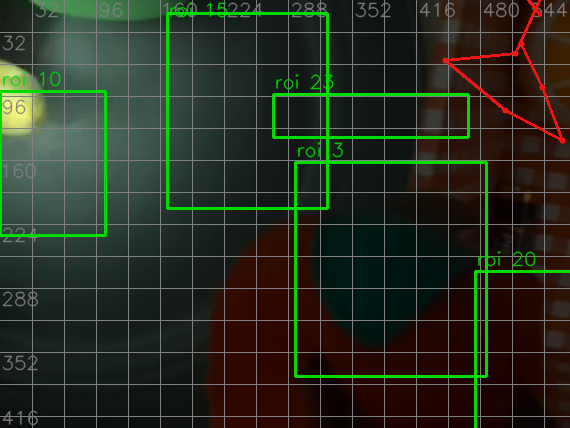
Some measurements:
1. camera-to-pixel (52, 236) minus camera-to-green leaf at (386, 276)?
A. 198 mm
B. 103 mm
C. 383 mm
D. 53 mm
A.
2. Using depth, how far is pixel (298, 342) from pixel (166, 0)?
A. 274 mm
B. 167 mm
B.
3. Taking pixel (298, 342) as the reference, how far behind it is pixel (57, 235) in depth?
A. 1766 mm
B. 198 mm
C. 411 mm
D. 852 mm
B.
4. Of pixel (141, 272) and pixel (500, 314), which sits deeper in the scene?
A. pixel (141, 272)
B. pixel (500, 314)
A.
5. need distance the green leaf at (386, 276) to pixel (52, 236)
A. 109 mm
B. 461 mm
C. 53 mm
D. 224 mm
D.
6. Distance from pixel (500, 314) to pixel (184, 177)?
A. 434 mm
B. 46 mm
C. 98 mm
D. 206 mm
D.
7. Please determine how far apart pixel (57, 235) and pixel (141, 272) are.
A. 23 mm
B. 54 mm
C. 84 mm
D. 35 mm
D.
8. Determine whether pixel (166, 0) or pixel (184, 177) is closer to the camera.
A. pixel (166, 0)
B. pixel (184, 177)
A.
